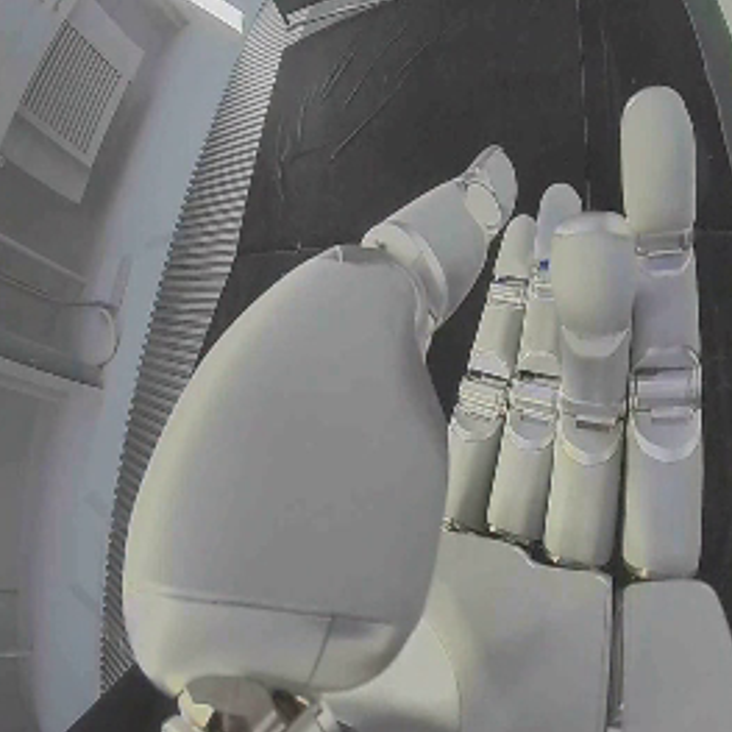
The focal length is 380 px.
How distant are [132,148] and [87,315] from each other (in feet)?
2.220

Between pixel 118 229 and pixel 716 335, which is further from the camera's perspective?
pixel 118 229

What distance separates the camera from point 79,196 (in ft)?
4.903

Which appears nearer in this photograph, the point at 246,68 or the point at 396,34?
the point at 396,34

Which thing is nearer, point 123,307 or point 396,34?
point 396,34

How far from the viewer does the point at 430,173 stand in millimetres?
831

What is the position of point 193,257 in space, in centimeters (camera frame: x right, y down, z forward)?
(-60.8, -28.9, 122.9)

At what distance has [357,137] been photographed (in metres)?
0.964

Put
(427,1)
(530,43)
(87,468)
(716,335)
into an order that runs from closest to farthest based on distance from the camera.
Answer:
1. (716,335)
2. (530,43)
3. (427,1)
4. (87,468)

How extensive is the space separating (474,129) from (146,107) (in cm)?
172.9

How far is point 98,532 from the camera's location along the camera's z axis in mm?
1280

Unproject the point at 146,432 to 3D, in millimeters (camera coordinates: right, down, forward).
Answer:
(-758, 196, 1193)

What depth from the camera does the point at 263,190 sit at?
111.4cm

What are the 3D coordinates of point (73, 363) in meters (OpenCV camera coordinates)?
(-1.396, 0.025, 1.525)

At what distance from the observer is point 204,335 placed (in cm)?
111.4

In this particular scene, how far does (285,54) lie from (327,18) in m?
0.198

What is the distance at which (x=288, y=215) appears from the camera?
1035 millimetres

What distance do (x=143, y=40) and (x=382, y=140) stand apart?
1.746m

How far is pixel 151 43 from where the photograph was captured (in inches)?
64.81

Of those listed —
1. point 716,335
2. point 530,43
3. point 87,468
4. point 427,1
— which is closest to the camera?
point 716,335

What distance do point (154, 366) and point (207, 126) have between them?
0.806 m

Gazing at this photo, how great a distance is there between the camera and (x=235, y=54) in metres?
1.448

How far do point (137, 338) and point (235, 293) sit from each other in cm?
53.9
